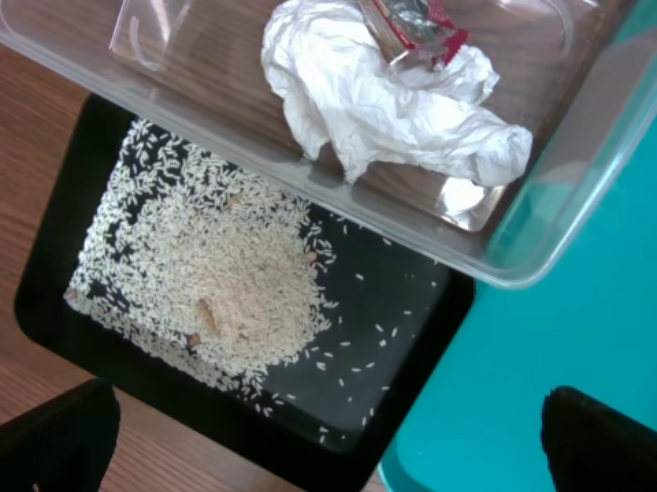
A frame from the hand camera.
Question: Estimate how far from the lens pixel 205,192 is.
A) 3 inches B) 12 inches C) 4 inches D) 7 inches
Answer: B) 12 inches

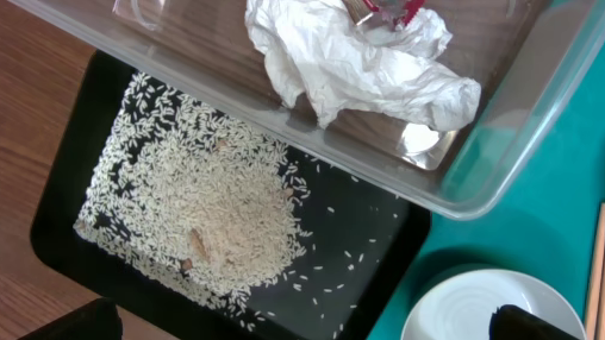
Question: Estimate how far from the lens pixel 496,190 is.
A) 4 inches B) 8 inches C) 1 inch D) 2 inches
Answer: B) 8 inches

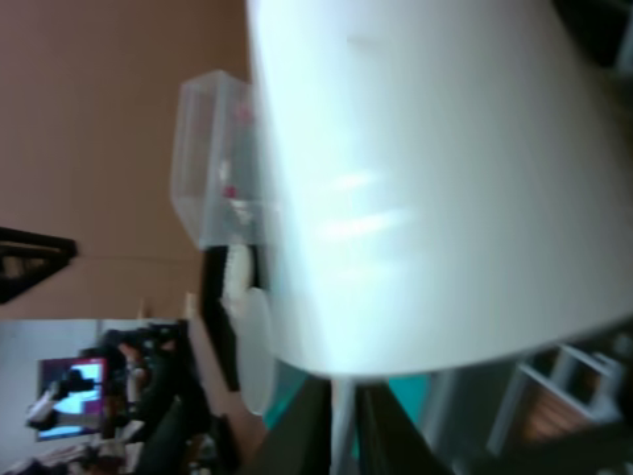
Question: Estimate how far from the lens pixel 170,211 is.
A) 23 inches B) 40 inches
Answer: B) 40 inches

